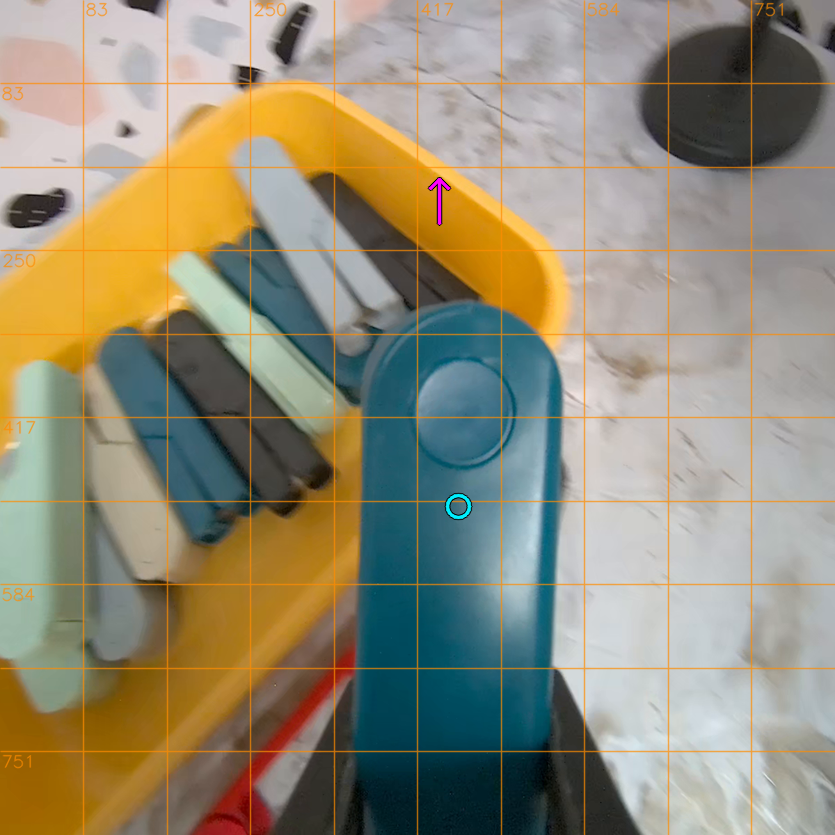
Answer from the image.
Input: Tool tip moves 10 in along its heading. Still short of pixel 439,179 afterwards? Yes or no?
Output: no
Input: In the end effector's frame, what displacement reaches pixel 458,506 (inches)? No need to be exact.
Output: right by 0 in, up by 2 in, back by 0 in
